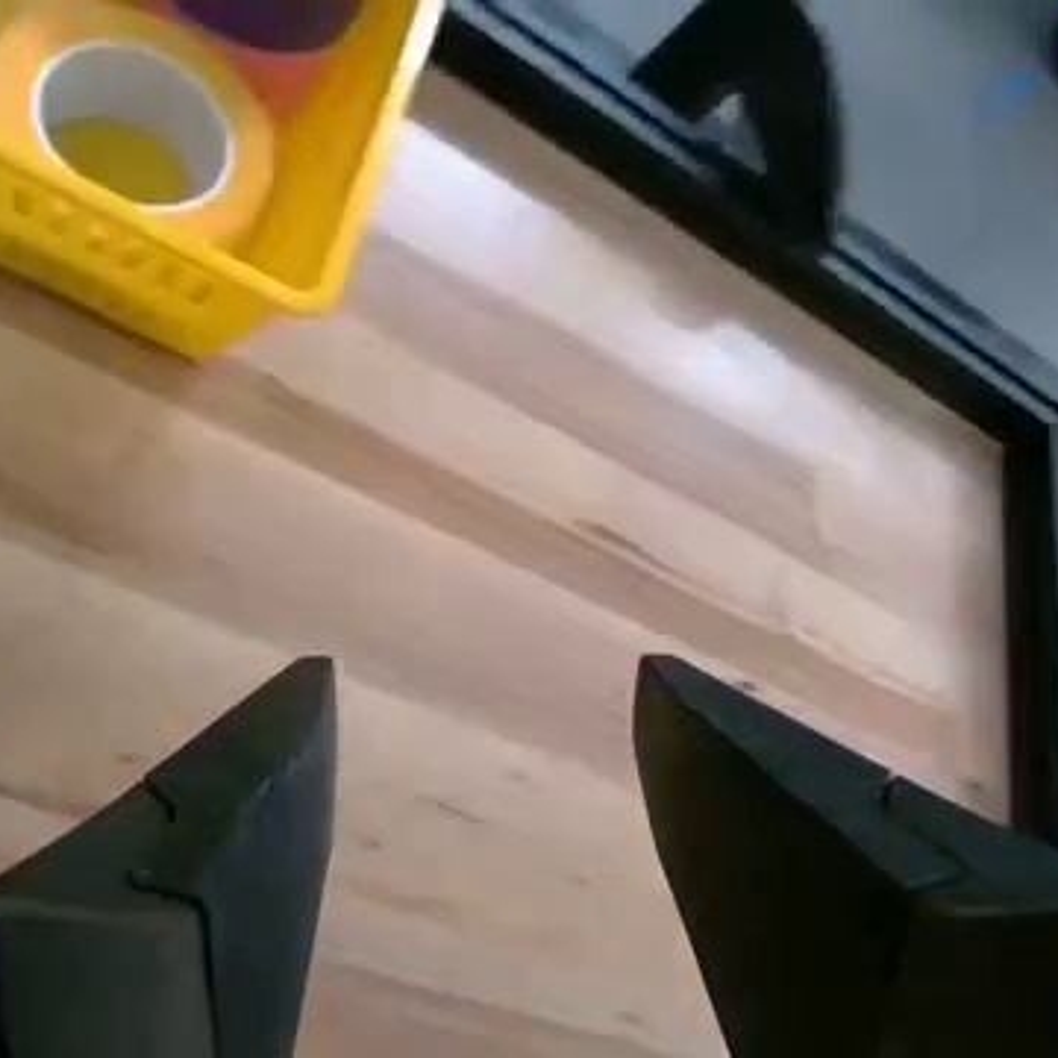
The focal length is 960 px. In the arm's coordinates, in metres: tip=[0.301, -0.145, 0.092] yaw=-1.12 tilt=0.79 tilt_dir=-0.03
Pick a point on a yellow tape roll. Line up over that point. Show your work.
Yellow tape roll: pixel (133, 127)
Where the gripper would land: (246, 766)
Gap right in the picture: about -0.040 m
Gap up in the picture: about 0.139 m
Picture right, in the arm's axes = (cos(yaw), sin(yaw)) = (cos(-1.12), sin(-1.12)) = (0.436, -0.900)
Picture up, in the arm's axes = (-sin(yaw), cos(yaw)) = (0.900, 0.436)
Move = gap right * picture right + gap up * picture up = -0.040 * (0.436, -0.900) + 0.139 * (0.900, 0.436) = (0.108, 0.097) m
Goal = tip + move = (0.301, -0.145) + (0.108, 0.097) = (0.409, -0.048) m
Distance to move = sqrt(0.108^2 + 0.097^2) = 0.145 m
Lined up to begin with (within 0.02 m)? 0.145 >= 0.02, so no
